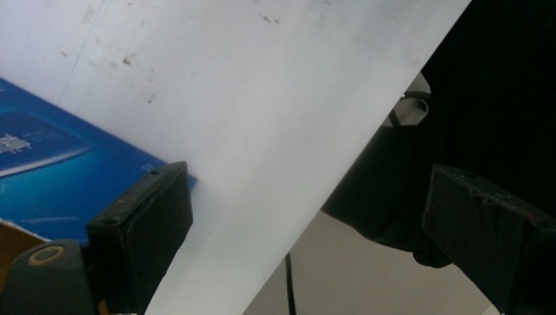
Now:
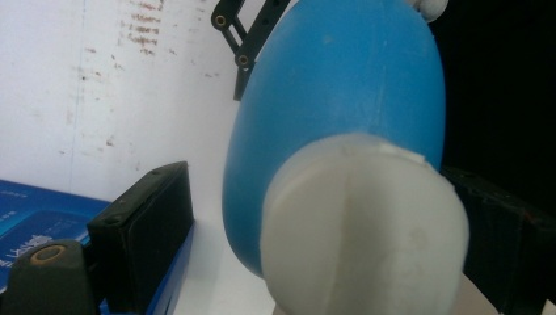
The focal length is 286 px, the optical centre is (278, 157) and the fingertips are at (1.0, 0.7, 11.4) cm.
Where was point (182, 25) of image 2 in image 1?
out of view
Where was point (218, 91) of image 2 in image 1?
[273, 41]
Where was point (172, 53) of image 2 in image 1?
out of view
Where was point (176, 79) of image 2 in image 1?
[230, 11]
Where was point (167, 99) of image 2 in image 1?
[212, 30]
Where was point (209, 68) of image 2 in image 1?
[270, 11]
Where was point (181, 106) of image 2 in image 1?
[225, 45]
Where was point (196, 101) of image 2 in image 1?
[244, 44]
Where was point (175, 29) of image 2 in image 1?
out of view
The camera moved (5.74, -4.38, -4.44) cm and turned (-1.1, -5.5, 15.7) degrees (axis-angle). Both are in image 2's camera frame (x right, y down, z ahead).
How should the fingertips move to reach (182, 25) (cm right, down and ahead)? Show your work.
Match in image 1: out of view, so can't triangulate
Estimated depth ≈ 30.5 cm
Right of the camera = (x - centre x) · depth / focal length = (182 - 278) · 30.5 / 286 = -10.2 cm
Down from the camera = (y - centre y) · depth / focal length = (25 - 157) · 30.5 / 286 = -14.1 cm
From the fingertips = (right, down, depth) - fingertips = (-10.2, -14.1, 30.5) - (1.0, 0.7, 11.4) = (-11.2, -14.8, 19.1) cm
Would the fingertips close on that exact spot? no
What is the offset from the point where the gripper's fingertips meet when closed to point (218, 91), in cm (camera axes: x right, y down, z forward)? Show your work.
Match in image 1: (273, 41)
Lens distortion: small
Without the rotation = (273, 41) rotated by (1.1, 5.5, -15.7) degrees = (268, 37)
Disparity in y = 37 - 91 = -54 px
Pixels from centre = 37 - 157 = -120 px
Depth = (focal length · move down - pixels from centre · move ahead) / disparity = (286 · (-4.38) - (-120) · (-4.44)) / (-54) = (-1252.68 - 532.8) / (-54) = -1785.48 / (-54) = 33.1 cm
Right of the camera = (x - centre x) · depth / focal length = (218 - 278) · 33.1 / 286 = -6.9 cm
Down from the camera = (y - centre y) · depth / focal length = (91 - 157) · 33.1 / 286 = -7.6 cm
From the fingertips = (right, down, depth) - fingertips = (-6.9, -7.6, 33.1) - (1.0, 0.7, 11.4) = (-7.9, -8.3, 21.7) cm
Would the fingertips close on that exact spot? no
